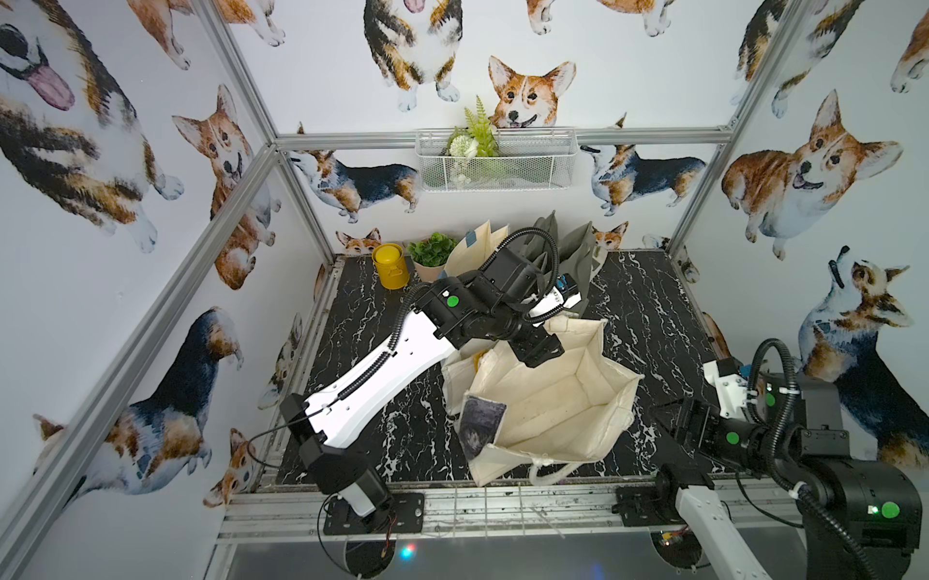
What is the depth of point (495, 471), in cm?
80.5
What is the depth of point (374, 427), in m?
0.874
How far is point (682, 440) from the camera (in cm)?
50.3
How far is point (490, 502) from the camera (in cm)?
77.2
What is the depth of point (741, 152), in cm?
95.4
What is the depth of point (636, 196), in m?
1.120
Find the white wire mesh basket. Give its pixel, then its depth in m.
(489, 163), 0.868 m
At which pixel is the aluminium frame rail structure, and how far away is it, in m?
(448, 516), 0.758 m
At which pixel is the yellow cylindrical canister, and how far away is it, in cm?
(392, 269), 108.1 cm
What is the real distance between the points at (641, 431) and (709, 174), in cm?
73.9
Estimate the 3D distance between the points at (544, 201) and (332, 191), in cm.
64.3
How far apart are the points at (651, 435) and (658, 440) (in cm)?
1.7
